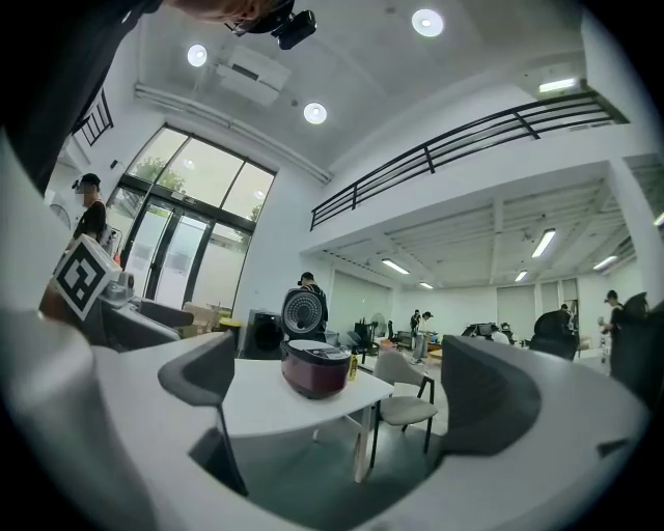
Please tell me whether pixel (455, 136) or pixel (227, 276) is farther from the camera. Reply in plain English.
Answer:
Looks like pixel (227, 276).
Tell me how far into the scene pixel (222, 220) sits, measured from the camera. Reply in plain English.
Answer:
Somewhere near 300 centimetres.
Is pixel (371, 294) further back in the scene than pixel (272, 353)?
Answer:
Yes
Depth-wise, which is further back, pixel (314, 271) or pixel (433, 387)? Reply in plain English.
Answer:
The more distant is pixel (314, 271).
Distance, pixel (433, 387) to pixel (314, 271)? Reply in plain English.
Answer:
Somewhere around 351 centimetres.
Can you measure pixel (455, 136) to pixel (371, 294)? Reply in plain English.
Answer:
Around 497 centimetres.
